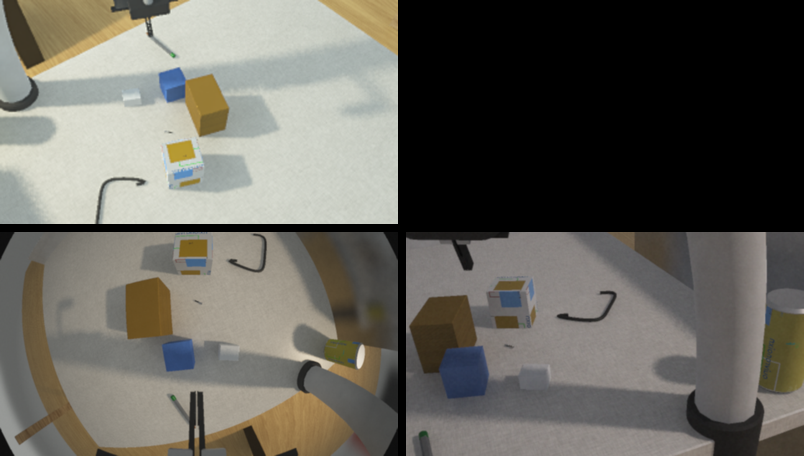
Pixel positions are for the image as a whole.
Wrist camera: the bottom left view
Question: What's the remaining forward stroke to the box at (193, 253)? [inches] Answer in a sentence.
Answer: Along where the gripper points, the separation between its tips and the box at (193, 253) is 6.9 inches.

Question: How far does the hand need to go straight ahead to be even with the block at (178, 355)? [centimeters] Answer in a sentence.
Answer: The fingertips would come level with the block at (178, 355) after a forward move of 11.8 centimeters.

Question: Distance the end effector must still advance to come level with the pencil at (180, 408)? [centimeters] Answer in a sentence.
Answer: Along the gripper's pointing direction, the pencil at (180, 408) lies ahead of the fingertips by 9.4 centimeters.

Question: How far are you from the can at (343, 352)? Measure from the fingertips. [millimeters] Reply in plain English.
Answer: Straight-line range from the fingertips to the can at (343, 352): 366 millimeters.

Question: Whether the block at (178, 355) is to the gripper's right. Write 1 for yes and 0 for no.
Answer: 0

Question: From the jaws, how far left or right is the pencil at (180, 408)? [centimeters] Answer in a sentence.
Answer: Relative to the jaws, the side-to-side position of the pencil at (180, 408) is 3.9 centimeters to the left.

